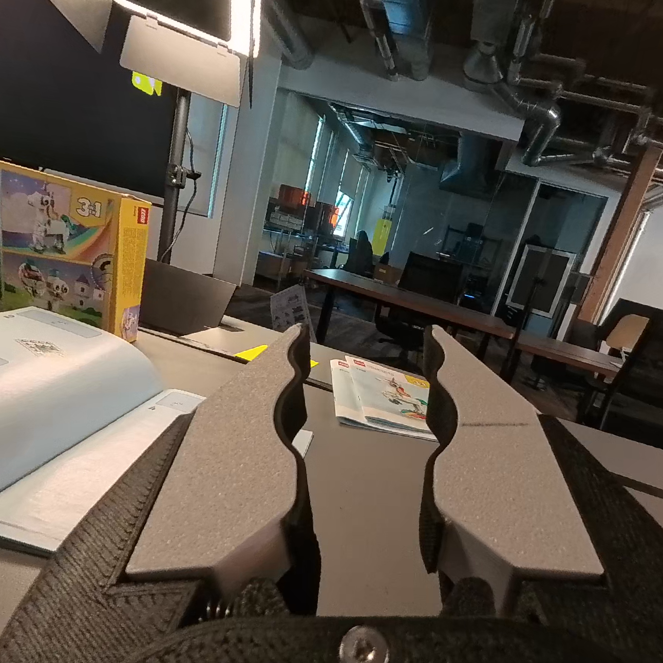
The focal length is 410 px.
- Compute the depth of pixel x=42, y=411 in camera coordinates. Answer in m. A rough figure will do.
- 0.24 m
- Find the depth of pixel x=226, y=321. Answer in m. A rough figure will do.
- 0.62 m
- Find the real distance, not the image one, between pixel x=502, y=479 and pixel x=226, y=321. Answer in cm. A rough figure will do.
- 58 cm
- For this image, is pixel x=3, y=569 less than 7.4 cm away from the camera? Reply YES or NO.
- NO
